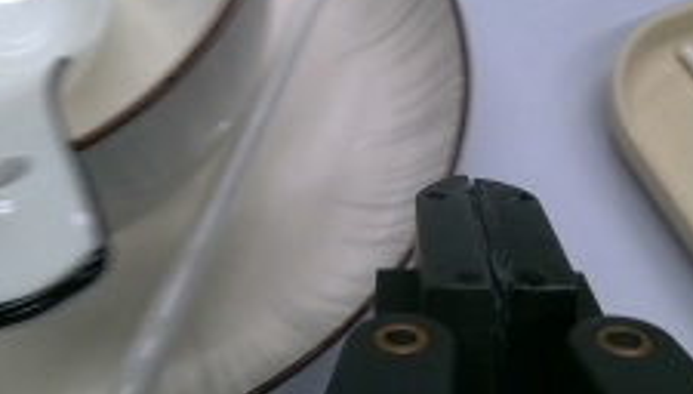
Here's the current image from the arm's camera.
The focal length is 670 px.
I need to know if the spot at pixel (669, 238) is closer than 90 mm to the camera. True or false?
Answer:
False
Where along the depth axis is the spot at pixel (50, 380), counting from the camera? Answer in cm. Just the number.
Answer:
14.9
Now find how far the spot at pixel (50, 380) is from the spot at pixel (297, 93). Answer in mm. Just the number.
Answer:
97
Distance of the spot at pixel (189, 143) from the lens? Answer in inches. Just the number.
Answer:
4.8
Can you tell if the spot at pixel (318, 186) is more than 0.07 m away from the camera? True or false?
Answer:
True
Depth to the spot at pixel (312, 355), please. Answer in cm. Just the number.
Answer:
12.8
